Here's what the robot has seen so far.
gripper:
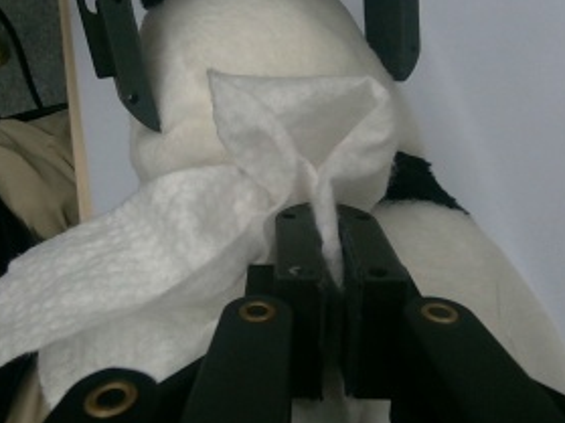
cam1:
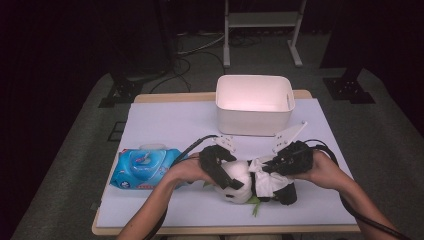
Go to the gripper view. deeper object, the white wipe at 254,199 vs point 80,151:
point 80,151
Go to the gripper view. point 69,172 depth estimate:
38.3 cm
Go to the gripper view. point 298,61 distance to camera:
14.9 cm
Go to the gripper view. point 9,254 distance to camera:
33.1 cm
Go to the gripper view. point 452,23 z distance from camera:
29.5 cm
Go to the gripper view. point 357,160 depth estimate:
11.9 cm
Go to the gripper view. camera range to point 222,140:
13.1 cm
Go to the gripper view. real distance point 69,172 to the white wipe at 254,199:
30.9 cm
